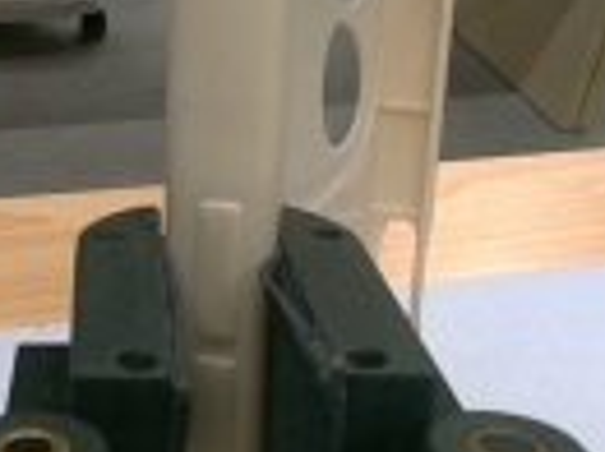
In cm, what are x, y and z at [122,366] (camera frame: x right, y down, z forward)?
(-1.3, 1.0, 7.2)

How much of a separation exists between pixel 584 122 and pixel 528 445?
5.913ft

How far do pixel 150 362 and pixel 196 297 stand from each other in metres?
0.02

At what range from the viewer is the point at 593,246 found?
398 mm

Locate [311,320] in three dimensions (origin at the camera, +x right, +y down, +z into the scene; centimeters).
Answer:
(0.0, 0.7, 7.9)

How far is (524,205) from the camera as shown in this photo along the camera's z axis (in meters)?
0.41

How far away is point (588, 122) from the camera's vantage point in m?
1.81

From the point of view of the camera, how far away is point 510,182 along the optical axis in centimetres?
42.5

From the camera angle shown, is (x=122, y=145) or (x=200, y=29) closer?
(x=200, y=29)

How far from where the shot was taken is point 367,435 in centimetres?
7.1

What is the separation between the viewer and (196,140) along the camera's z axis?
0.09m

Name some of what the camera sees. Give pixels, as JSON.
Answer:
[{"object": "cream phone case", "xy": [297, 29]}]

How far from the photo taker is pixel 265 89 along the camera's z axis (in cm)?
8.4

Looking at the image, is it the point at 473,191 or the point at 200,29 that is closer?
the point at 200,29

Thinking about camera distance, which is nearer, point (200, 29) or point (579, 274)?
point (200, 29)

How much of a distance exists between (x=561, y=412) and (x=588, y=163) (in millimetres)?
182

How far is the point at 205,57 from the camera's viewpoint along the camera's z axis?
8.4cm
